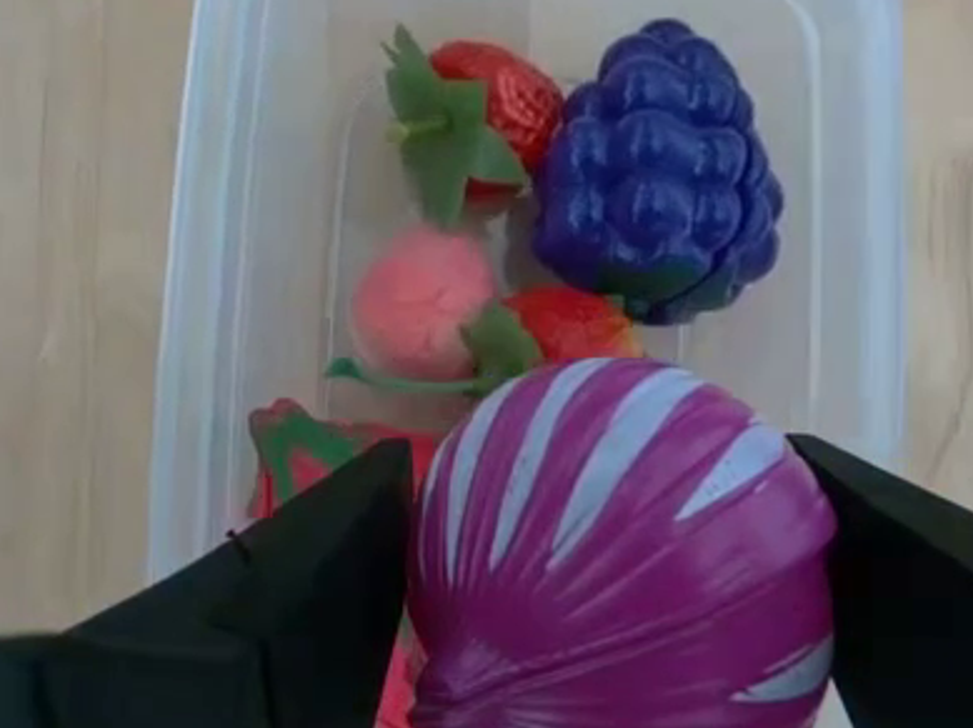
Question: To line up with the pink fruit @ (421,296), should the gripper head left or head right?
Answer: left

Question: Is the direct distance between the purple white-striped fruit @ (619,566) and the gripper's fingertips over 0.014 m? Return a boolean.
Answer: true

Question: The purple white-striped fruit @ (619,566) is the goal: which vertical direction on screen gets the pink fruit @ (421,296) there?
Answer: down

